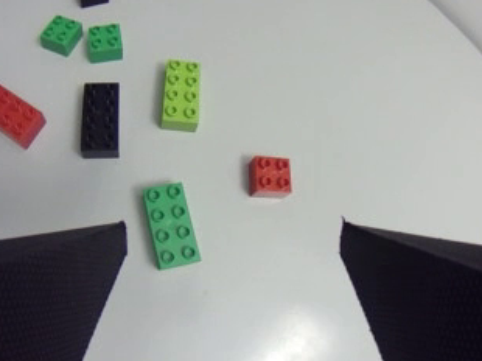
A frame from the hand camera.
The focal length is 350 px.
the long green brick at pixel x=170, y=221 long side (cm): 6.4
